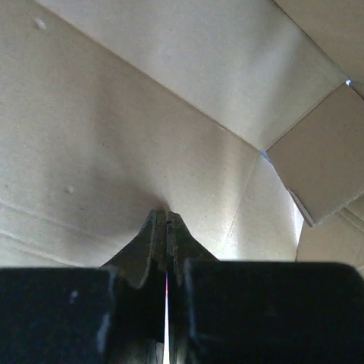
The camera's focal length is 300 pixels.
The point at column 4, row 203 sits 4.5 inches from the camera.
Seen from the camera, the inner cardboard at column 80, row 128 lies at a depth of 4.9 inches.
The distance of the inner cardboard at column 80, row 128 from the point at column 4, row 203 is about 1.7 inches.
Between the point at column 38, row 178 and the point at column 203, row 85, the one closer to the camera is the point at column 38, row 178.
